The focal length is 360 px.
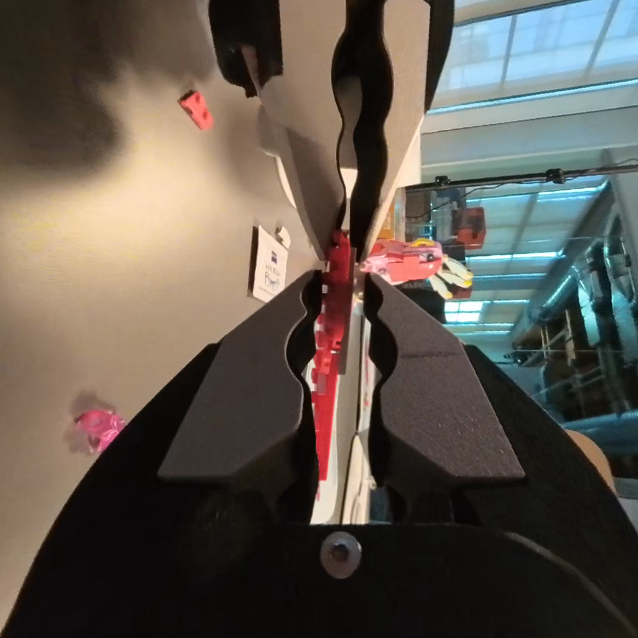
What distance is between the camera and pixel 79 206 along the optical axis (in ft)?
0.42

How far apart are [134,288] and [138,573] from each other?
0.393 feet

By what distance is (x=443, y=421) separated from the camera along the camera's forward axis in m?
0.07

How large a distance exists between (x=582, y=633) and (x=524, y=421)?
0.04m

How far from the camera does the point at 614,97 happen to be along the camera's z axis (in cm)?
286.9

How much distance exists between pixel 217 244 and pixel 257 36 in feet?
0.38

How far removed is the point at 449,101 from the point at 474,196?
146.7 cm

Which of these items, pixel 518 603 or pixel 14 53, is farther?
pixel 14 53

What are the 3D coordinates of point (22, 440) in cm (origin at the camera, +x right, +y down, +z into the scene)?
(-8.6, 3.5, 11.3)

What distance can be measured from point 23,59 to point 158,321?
0.10m

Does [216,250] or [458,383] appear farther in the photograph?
[216,250]

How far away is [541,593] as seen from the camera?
0.04 meters

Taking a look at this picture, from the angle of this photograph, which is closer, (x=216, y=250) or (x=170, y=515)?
(x=170, y=515)

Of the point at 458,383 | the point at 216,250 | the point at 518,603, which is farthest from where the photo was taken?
the point at 216,250

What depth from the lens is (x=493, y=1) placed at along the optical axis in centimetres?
241.9

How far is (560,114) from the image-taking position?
3.08m

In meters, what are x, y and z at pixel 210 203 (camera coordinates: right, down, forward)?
(-0.058, -0.064, 0.198)

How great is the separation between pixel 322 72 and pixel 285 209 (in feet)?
0.60

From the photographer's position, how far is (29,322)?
0.11 m

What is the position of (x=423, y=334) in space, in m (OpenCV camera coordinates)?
(0.030, 0.004, 0.098)

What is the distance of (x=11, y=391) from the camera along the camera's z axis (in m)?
0.11

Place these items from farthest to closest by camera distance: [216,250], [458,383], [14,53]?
[216,250] → [14,53] → [458,383]

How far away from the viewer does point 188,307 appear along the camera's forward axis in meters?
0.18
